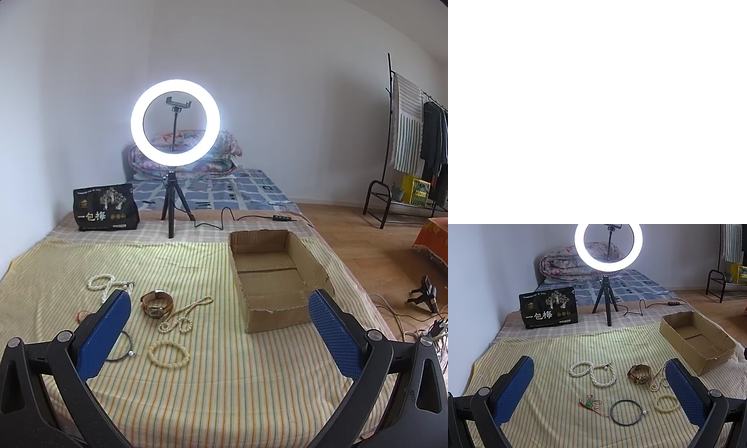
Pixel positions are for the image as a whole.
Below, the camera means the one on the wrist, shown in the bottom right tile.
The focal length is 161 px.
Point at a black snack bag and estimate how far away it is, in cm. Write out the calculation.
Position in the image: (548, 310)
Edges: (546, 290), (550, 326)
Size in pixels = sqrt((550 - 546)^2 + (326 - 290)^2) = 36 px
Actual size: about 14.5 cm
Distance = focal length * actual size / size in pixels = 161 * 14.5 / 36 = 64.8 cm
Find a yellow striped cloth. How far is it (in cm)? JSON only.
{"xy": [551, 434], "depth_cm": 24.1}
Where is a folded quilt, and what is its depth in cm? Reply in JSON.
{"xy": [569, 265], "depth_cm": 128.4}
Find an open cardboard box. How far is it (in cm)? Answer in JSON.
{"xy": [697, 342], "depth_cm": 47.2}
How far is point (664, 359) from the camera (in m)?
0.429
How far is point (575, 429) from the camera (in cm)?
26.0
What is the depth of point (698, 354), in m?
0.351
